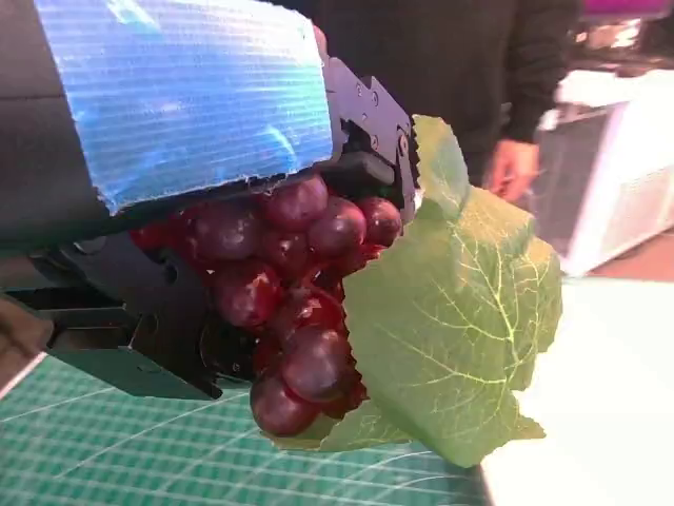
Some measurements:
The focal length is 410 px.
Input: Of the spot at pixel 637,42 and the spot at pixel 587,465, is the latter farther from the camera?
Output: no
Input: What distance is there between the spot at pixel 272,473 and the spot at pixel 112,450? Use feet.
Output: 0.3 feet
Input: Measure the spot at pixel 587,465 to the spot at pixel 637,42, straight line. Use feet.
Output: 7.1 feet
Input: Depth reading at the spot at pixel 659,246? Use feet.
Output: 6.1 feet
